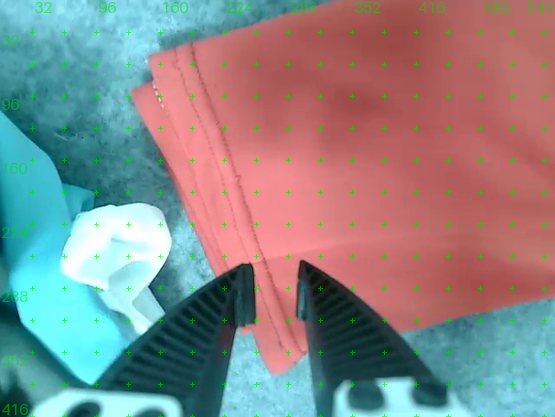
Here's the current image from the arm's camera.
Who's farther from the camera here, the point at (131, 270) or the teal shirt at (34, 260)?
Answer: point at (131, 270)
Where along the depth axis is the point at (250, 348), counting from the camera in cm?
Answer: 21.0
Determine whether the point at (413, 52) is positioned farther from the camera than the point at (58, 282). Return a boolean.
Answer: True
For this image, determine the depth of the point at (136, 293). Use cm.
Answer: 16.5
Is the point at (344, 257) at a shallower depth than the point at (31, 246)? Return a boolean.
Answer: False
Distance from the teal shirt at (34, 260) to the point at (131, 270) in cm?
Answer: 3.9
